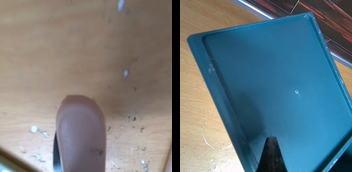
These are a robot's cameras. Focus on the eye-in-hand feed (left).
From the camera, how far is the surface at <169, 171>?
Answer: 13.7 centimeters
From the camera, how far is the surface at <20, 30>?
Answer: 13.0 centimeters
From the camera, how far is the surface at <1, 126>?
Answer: 13.9 centimeters
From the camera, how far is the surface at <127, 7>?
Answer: 12.9 centimeters
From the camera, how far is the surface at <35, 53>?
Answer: 13.2 centimeters
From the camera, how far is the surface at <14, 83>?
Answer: 13.4 centimeters
